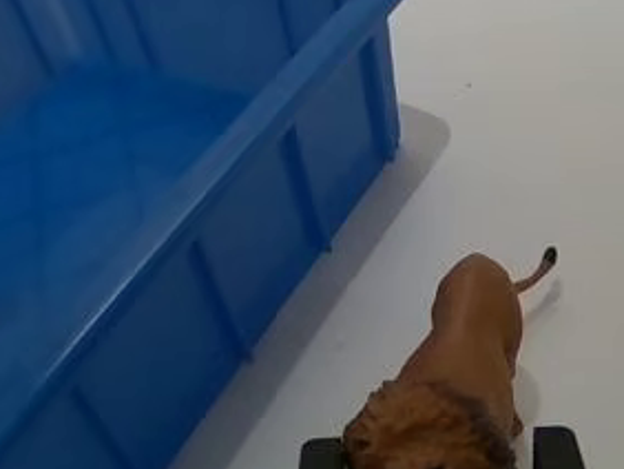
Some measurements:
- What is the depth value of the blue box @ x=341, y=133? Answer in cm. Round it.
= 28
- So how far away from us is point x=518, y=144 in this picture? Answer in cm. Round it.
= 31
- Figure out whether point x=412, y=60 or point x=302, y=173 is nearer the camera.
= point x=302, y=173
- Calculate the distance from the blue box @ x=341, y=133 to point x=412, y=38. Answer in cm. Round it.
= 11
